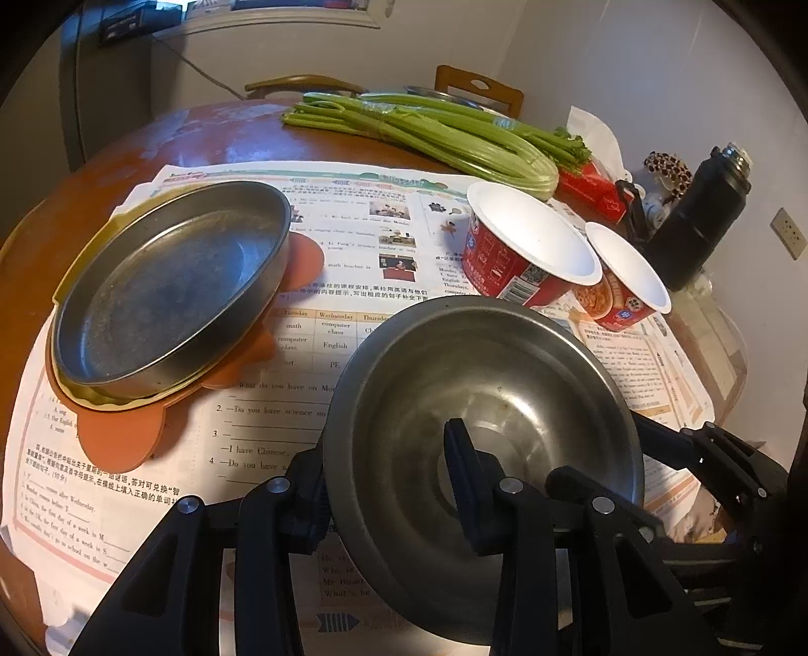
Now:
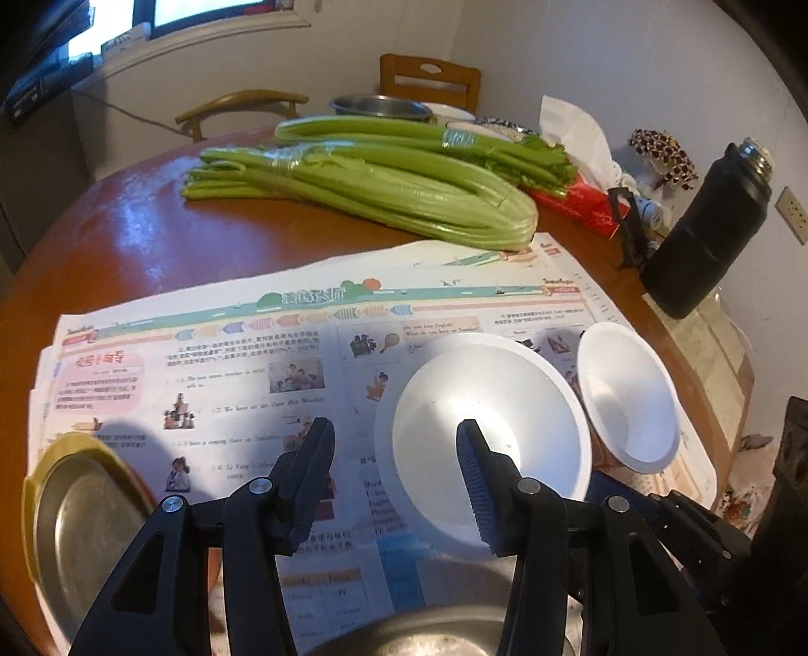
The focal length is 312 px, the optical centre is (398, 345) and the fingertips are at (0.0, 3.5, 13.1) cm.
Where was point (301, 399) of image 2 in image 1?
[393, 221]
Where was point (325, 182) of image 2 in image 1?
[410, 127]
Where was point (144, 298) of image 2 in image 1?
[257, 162]
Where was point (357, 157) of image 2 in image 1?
[432, 118]
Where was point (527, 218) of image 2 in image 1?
[551, 175]
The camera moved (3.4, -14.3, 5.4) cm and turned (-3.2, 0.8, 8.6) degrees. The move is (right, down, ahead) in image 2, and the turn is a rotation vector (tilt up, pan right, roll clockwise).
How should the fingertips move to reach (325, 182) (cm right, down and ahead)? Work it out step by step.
In image 1: (410, 127)
Lens distortion: too large to triangulate
Estimated depth ≈ 25.7 cm
Right of the camera ≈ -6.8 cm
Down from the camera ≈ -15.1 cm
From the fingertips = (right, down, depth) − fingertips = (-6.8, -15.1, 25.7) − (0.0, 3.5, 13.1) = (-6.8, -18.6, 12.6) cm
If I closed now, would that point be between the fingertips? no
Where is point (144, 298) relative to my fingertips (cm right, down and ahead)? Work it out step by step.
In image 1: (257, 162)
Lens distortion: too large to triangulate
Estimated depth ≈ 19.8 cm
Right of the camera ≈ -21.6 cm
Down from the camera ≈ -4.0 cm
From the fingertips = (right, down, depth) − fingertips = (-21.6, -4.0, 19.8) − (0.0, 3.5, 13.1) = (-21.6, -7.5, 6.7) cm
If I closed now, would that point be between the fingertips? no
